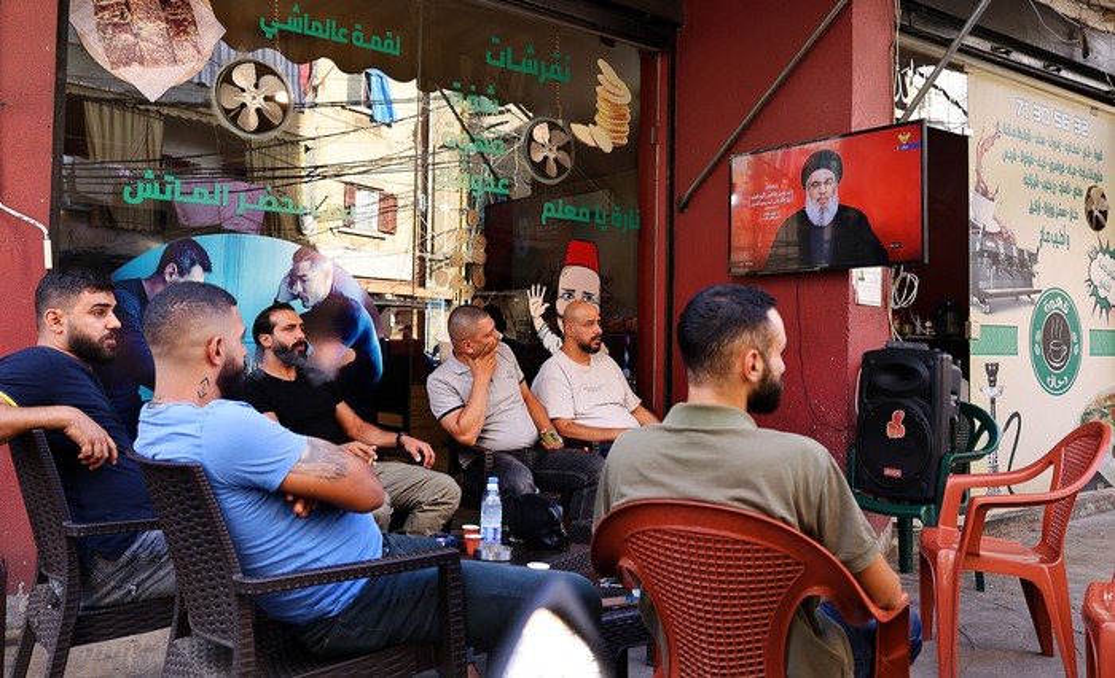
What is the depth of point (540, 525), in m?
3.240
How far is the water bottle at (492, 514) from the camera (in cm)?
324.6
